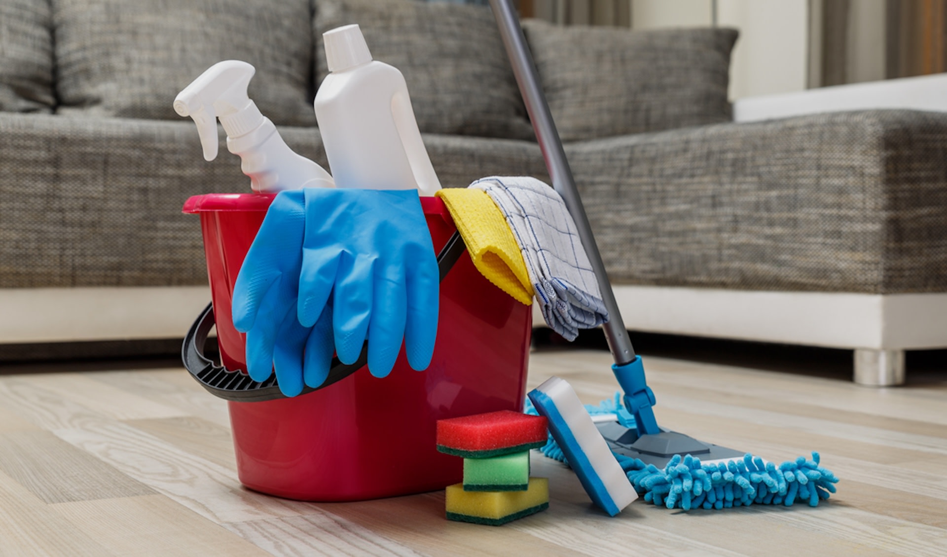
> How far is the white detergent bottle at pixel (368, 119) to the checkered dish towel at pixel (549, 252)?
I'd say 0.22 m.
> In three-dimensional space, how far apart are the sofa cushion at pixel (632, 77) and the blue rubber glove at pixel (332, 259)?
They're about 2.12 m apart.
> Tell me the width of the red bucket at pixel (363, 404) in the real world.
The red bucket at pixel (363, 404): about 0.30 m.
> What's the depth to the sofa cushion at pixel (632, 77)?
About 3.32 m.
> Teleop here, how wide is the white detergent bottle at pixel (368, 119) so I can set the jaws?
Just about 0.09 m.
